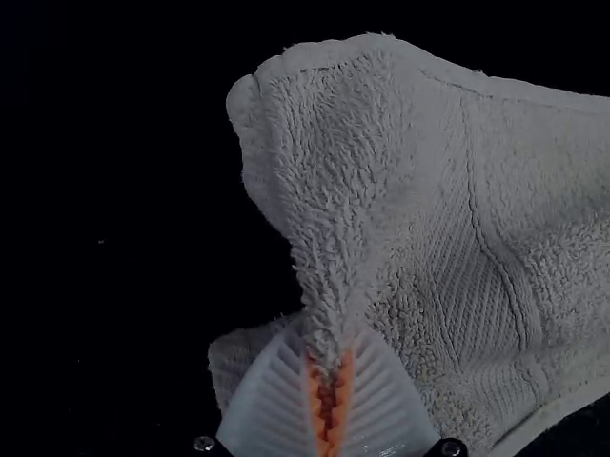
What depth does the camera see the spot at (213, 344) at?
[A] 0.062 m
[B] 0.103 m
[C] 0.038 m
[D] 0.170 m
[D]
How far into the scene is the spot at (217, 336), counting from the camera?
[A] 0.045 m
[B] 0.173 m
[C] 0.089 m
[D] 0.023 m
[B]
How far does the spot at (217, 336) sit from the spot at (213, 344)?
0.004 m
